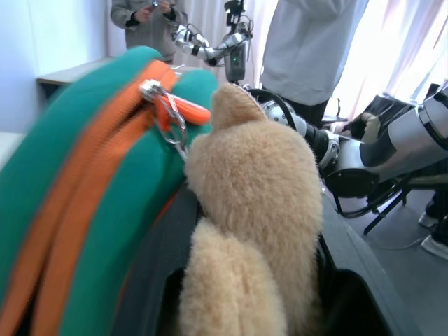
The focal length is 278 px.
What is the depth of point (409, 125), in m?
0.30
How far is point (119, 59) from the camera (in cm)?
10.7
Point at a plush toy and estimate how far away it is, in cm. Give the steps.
Location: (251, 209)
Opposite edges: (203, 209), (322, 212)
Apparent size = √((322 - 203)² + (212 - 209)²) = 119 px
Actual size ≈ 2.8 cm
Distance = focal length × actual size / apparent size = 278 × 2.8 / 119 = 6.5 cm
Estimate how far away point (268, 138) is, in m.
0.07
